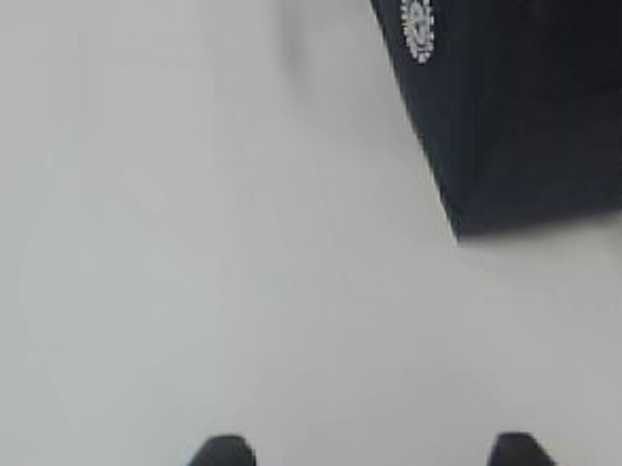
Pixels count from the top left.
What depth would a depth sensor at the camera report for the spot at pixel (197, 229)? Round it.
Answer: 45 cm.
What depth would a depth sensor at the camera report for the spot at pixel (144, 352)? Round it.
Answer: 42 cm.
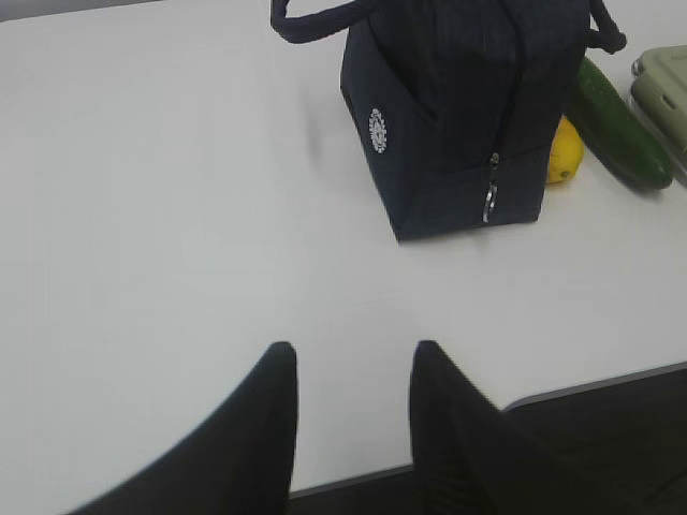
What depth would a depth sensor at the camera report for the spot at pixel (396, 490)? Round it.
Answer: 33 cm.
What depth would a depth sensor at the camera report for the spot at pixel (184, 377)? Round it.
Answer: 38 cm.
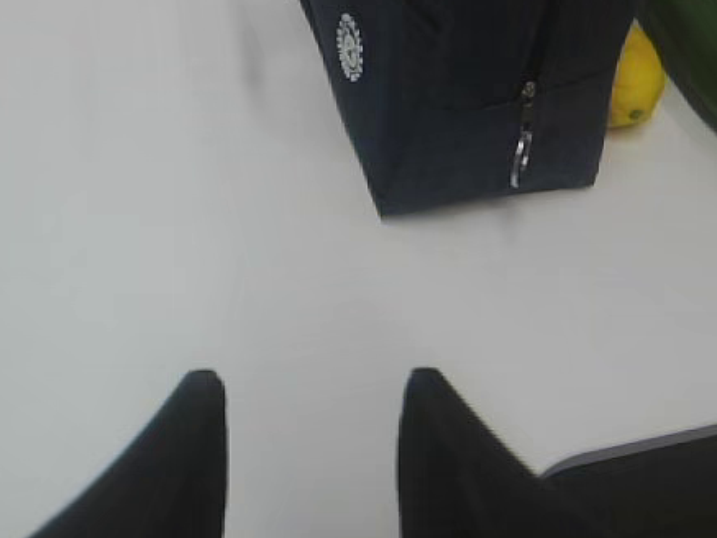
What depth would a depth sensor at the camera report for the bag at (461, 45)? Round it.
Answer: 35 cm.
What depth would a depth sensor at the camera report for the spot at pixel (445, 261)? Round it.
Answer: 43 cm.
